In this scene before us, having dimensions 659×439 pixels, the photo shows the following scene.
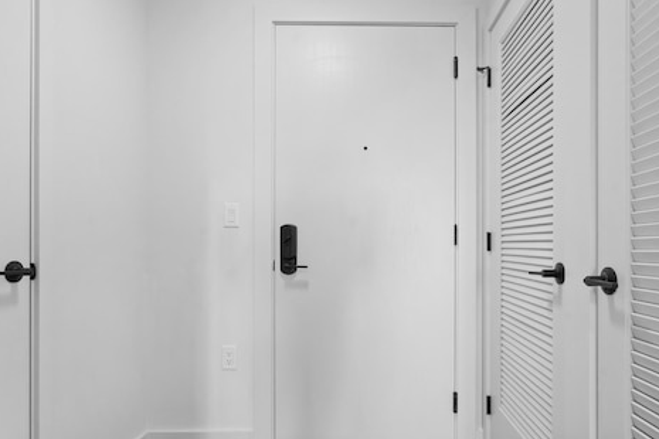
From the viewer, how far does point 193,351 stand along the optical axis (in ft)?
7.91

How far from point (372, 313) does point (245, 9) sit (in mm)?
1643

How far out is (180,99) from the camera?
2.49m

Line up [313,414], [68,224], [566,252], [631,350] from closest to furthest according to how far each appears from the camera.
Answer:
[631,350] → [566,252] → [68,224] → [313,414]

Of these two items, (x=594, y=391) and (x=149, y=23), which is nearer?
(x=594, y=391)

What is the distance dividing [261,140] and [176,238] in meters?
0.64

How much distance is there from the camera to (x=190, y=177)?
2.47 meters

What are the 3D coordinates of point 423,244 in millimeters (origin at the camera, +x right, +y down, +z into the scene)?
(471, 126, 2365)

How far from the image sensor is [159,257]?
8.06 feet

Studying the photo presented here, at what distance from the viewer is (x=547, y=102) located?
159 centimetres

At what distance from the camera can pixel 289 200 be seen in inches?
95.4

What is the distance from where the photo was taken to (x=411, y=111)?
7.87 feet

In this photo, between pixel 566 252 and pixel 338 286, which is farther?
pixel 338 286

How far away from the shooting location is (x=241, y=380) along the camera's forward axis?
238 centimetres

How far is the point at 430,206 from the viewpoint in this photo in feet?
7.77

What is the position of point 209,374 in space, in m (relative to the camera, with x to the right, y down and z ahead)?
(-0.59, 0.77, 2.40)

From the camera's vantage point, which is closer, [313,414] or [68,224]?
[68,224]

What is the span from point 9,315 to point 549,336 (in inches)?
67.5

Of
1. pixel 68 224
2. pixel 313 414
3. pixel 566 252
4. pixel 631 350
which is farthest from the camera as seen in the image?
pixel 313 414

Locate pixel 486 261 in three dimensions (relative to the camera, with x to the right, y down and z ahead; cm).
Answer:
(77, 20, 228)

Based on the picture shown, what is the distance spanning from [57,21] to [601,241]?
1935 mm

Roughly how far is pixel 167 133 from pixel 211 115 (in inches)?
9.3

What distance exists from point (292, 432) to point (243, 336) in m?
0.53
